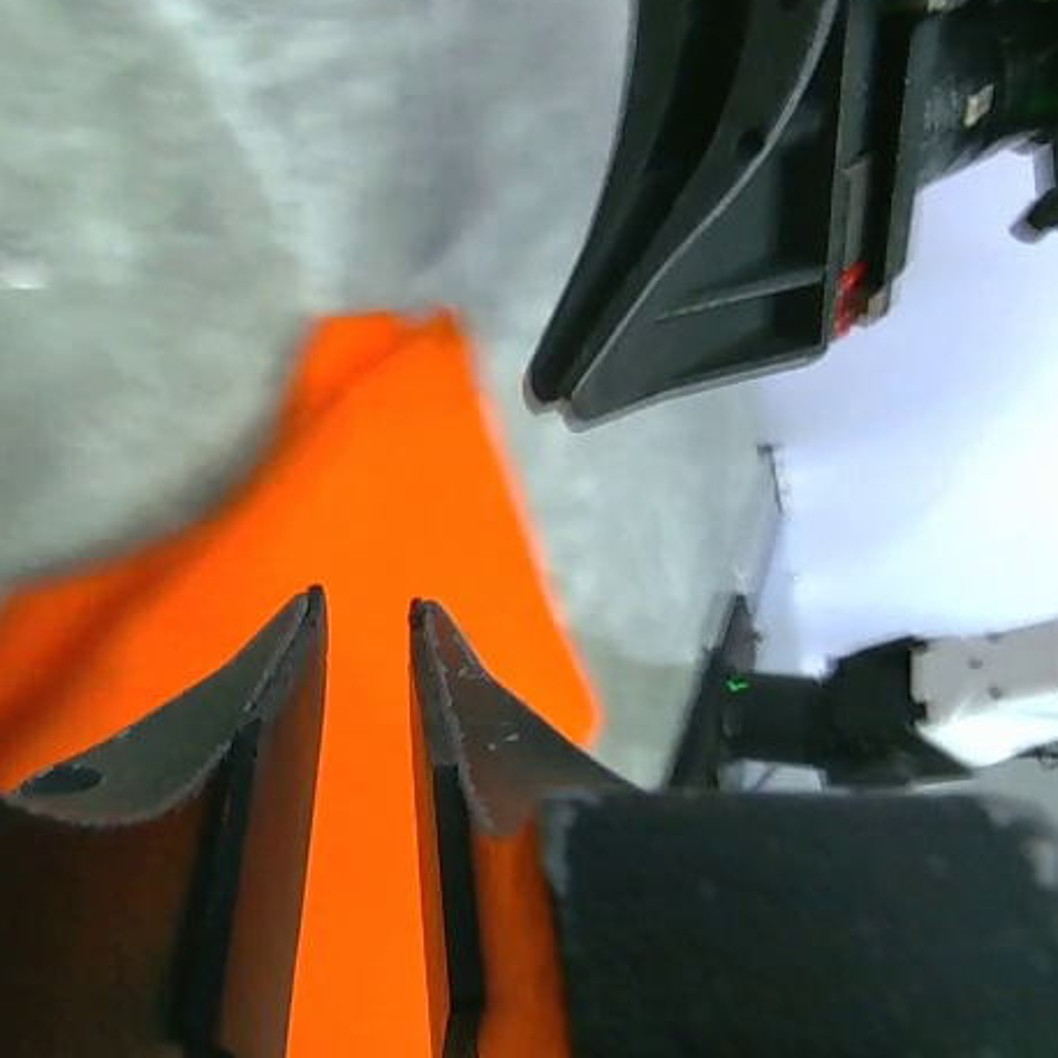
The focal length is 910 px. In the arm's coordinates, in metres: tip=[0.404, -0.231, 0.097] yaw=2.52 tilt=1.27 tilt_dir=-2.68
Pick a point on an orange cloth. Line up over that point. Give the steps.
Orange cloth: at (383, 501)
Where the gripper would land: (62, 612)
Gap right in the image ~ 0.117 m
Gap up in the image ~ 0.039 m
Image right, in the arm's axes = (cos(yaw), sin(yaw)) = (cos(2.52), sin(2.52)) = (-0.813, 0.582)
Image up, in the arm's axes = (-sin(yaw), cos(yaw)) = (-0.582, -0.813)
Move = gap right * image right + gap up * image up = 0.117 * (-0.813, 0.582) + 0.039 * (-0.582, -0.813) = (-0.118, 0.036) m
Target = tip + move = (0.404, -0.231) + (-0.118, 0.036) = (0.286, -0.195) m
Distance to move = sqrt((-0.118)**2 + 0.036**2) = 0.123 m
Lined up already (within 0.02 m)? 0.123 >= 0.02, so no
